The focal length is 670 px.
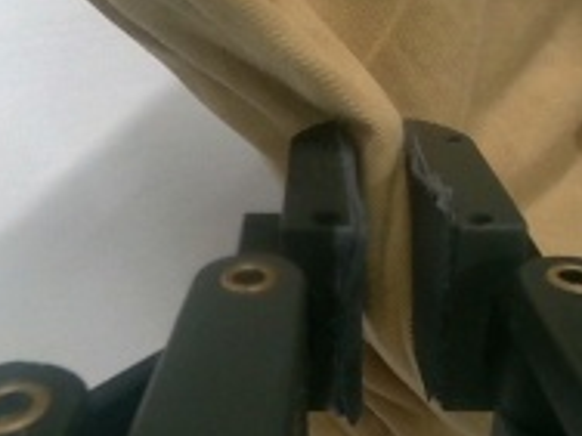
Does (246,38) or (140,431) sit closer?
(140,431)

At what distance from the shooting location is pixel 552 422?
68 millimetres

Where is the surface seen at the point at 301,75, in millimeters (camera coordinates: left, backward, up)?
(-2, -95, 20)

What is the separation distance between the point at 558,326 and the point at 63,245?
0.458ft

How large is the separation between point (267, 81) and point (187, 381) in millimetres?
55

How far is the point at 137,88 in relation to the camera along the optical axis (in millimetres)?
205

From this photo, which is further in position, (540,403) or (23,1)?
(23,1)

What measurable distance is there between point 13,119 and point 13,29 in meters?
0.036

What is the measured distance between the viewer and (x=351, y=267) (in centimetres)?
8.0

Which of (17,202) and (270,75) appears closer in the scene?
(270,75)

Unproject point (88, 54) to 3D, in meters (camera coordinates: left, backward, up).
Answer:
(0.061, -0.210, 0.050)

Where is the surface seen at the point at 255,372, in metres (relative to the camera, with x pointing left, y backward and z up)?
(0.003, -0.061, -0.014)

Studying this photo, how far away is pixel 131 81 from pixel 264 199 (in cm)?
5.7

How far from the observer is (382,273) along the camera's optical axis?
9.8 centimetres

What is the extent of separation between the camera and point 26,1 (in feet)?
0.721

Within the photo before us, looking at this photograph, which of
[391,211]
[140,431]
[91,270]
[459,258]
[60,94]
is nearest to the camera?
[140,431]

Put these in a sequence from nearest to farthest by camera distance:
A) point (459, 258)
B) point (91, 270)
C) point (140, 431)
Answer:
point (140, 431)
point (459, 258)
point (91, 270)

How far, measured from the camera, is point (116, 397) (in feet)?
0.223

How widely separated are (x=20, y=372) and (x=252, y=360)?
2.2 cm

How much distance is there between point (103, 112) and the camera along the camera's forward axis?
0.199 metres

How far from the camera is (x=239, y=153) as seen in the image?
19.5 centimetres

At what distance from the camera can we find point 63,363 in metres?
0.159

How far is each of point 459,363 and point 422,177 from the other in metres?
0.025
